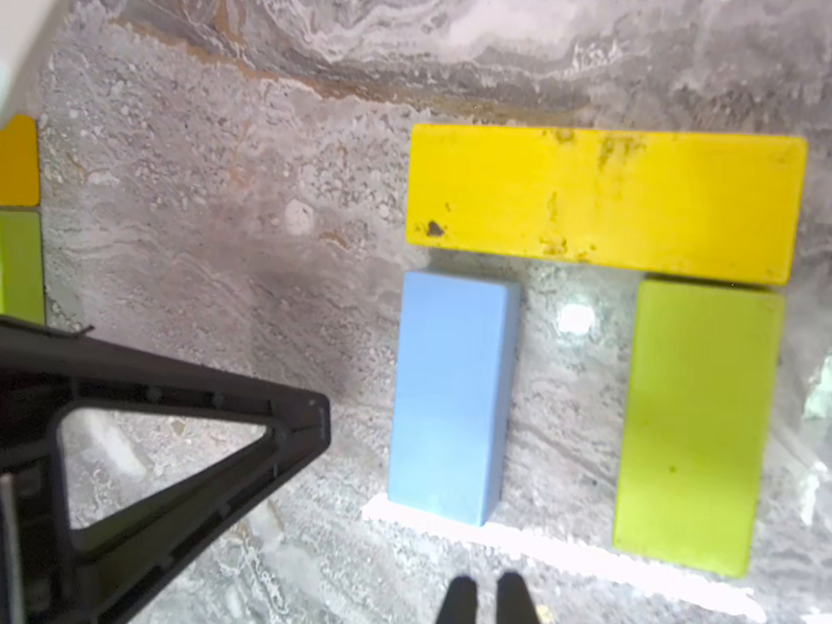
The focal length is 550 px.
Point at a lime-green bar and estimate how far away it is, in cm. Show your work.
Pixel: (709, 331)
Edge pixels: (680, 563), (713, 286)
Span in pixels = √((713 − 680)² + (563 − 286)²) = 279 px
Physical span ≈ 6.0 cm
Distance from the camera = focal length × physical span ÷ span in pixels = 550 × 6.0 ÷ 279 = 11.8 cm
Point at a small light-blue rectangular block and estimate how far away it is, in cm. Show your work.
Pixel: (460, 314)
Edge pixels: (441, 516), (463, 277)
Span in pixels = √((463 − 441)² + (516 − 277)²) = 240 px
Physical span ≈ 5.9 cm
Distance from the camera = focal length × physical span ÷ span in pixels = 550 × 5.9 ÷ 240 = 13.5 cm
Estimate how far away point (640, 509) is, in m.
0.13
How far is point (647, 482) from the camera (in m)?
0.13
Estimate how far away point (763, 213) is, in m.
0.11
